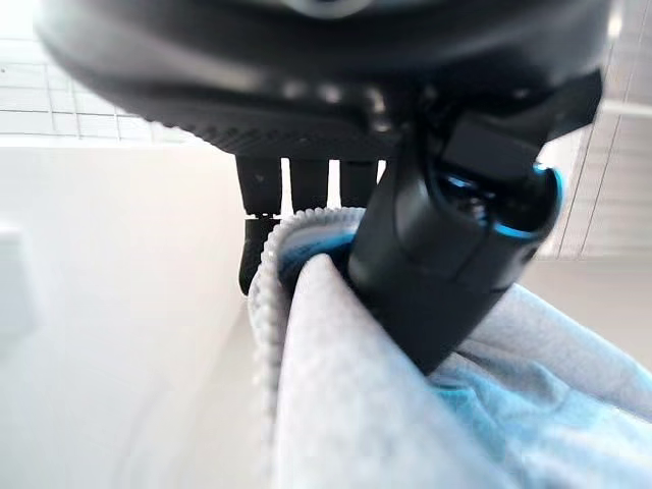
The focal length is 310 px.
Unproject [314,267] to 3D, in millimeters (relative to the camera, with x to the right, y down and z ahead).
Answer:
(-7, 3, 83)

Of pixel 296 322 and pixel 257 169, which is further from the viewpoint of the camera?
pixel 257 169

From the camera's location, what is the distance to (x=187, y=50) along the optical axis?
0.158ft

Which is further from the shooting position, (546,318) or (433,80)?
(546,318)

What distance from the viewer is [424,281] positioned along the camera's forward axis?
0.224 ft

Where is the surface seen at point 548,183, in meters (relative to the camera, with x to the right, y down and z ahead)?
(0.043, -0.015, 0.064)

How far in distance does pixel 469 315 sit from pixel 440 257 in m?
0.02

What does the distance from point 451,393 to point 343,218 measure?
2.47 inches

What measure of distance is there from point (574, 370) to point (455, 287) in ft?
0.20

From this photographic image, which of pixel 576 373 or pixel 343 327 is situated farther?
pixel 576 373

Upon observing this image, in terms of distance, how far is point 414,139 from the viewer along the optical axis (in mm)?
60

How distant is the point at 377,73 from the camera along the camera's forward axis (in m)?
0.05

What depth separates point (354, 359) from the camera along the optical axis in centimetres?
5.7

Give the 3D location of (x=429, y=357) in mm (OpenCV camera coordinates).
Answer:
(24, 27, 82)

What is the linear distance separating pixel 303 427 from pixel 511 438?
66mm

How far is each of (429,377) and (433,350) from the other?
0.049 ft

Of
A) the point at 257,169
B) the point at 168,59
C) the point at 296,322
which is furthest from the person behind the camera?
the point at 257,169

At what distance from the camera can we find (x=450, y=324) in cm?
7.5

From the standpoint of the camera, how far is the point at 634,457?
8.4 centimetres

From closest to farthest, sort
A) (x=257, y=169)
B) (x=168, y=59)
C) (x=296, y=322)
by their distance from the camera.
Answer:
(x=168, y=59) < (x=296, y=322) < (x=257, y=169)

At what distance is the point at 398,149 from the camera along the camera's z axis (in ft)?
0.22

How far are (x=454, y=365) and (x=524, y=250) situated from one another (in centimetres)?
4.8

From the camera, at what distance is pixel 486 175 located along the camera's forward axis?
0.199 ft
